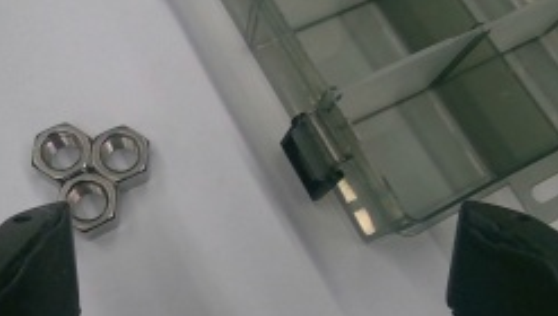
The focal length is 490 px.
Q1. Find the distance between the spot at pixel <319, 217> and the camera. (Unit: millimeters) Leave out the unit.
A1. 191

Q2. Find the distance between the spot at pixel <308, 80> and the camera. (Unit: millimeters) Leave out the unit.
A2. 169

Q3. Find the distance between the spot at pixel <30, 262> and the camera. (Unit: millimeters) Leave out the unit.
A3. 70

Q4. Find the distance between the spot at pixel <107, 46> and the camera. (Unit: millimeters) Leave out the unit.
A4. 200

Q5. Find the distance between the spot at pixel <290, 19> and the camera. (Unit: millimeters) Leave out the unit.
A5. 206

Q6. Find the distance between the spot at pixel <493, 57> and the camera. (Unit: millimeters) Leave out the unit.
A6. 184

